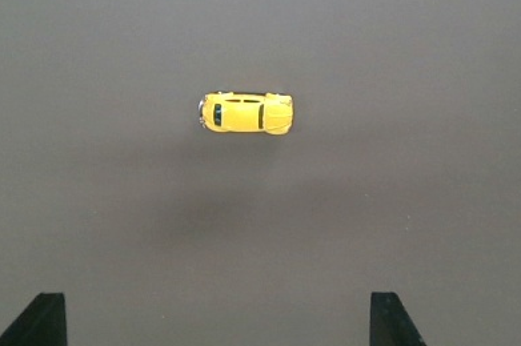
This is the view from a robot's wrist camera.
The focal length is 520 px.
**Question:** Is the car at (248, 113) within a radius of 1 metre around the gripper fingertips? Write 1 for yes and 0 for no.
**Answer:** 1

